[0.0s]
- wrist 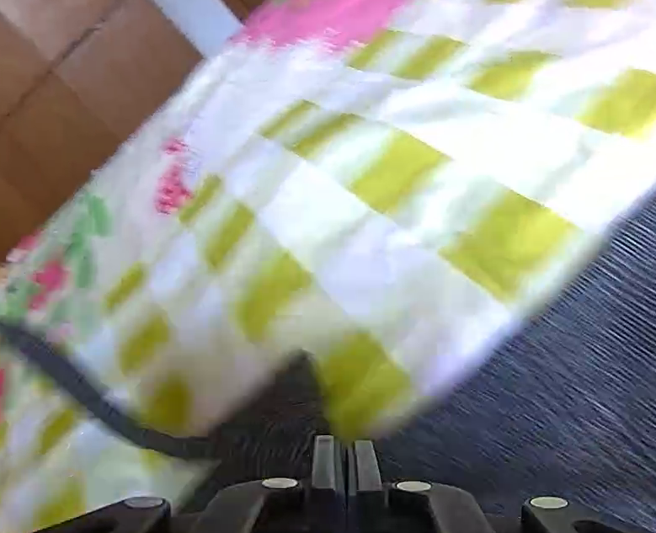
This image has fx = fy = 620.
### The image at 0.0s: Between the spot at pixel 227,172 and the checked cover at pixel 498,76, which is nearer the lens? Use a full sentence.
Checking the checked cover at pixel 498,76 against the spot at pixel 227,172, the one with less depth is the checked cover at pixel 498,76.

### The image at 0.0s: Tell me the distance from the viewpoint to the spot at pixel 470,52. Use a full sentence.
The camera sees the spot at pixel 470,52 at a depth of 18.0 in.

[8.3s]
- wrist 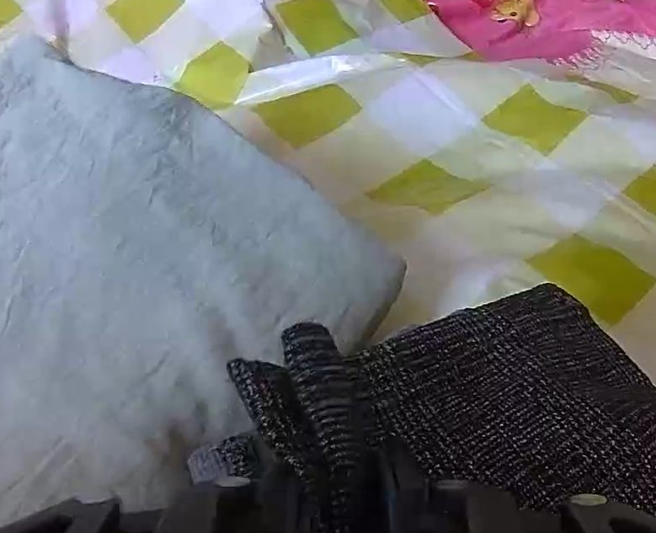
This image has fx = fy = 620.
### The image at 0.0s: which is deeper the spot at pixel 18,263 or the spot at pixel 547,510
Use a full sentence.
Looking at the spot at pixel 18,263 and the spot at pixel 547,510, the one further back is the spot at pixel 18,263.

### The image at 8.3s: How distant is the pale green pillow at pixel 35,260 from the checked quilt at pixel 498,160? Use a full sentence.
Measured point to point, the checked quilt at pixel 498,160 and the pale green pillow at pixel 35,260 are 11.0 in apart.

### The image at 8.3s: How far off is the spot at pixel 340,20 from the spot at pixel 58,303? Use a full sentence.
In the real scene, the spot at pixel 58,303 and the spot at pixel 340,20 are separated by 15.5 in, point to point.

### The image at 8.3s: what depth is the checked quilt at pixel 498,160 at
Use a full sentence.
The checked quilt at pixel 498,160 has a depth from the camera of 15.0 in.

